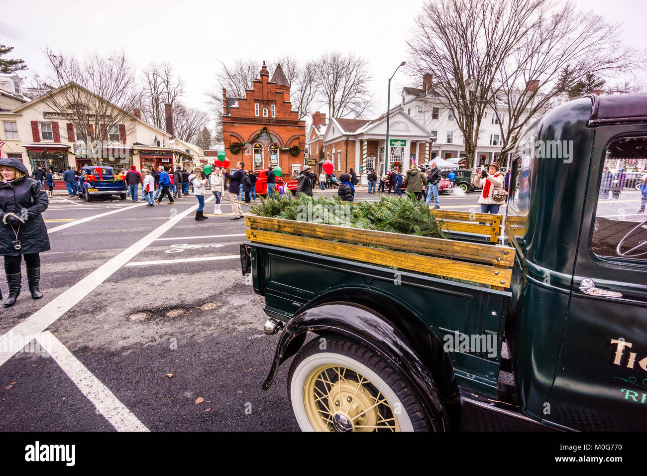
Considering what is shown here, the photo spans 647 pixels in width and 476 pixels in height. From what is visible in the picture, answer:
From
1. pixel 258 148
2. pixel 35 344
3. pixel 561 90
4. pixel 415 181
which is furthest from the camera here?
pixel 258 148

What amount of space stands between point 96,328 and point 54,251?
4.44 m

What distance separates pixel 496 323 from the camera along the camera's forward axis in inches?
60.4

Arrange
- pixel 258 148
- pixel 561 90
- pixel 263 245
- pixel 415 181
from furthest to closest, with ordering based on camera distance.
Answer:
pixel 258 148, pixel 561 90, pixel 415 181, pixel 263 245

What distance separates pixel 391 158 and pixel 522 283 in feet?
93.8

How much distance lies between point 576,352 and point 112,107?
28.8 meters

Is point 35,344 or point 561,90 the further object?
point 561,90

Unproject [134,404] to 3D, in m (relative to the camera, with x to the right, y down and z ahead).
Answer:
(-1.50, 1.32, 2.36)

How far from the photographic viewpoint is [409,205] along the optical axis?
2197mm

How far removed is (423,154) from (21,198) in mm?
30243

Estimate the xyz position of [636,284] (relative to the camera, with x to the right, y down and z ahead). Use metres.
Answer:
(1.38, 0.20, 1.31)

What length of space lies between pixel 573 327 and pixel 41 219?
6.09 meters

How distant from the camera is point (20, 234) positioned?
4039 mm

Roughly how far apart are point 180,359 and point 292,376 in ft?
5.15

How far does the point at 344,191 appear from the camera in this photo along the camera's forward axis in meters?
6.89

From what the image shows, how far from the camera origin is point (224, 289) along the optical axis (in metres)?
4.67

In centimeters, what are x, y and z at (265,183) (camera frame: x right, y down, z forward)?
(-225, -207, 1143)

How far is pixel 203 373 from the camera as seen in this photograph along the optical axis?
8.96 feet

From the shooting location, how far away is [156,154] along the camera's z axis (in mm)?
35844

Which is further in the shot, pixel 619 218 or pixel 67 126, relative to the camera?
pixel 67 126

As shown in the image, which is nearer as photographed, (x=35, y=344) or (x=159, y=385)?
(x=159, y=385)

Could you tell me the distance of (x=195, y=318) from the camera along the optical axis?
147 inches

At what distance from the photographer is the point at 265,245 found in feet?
8.25
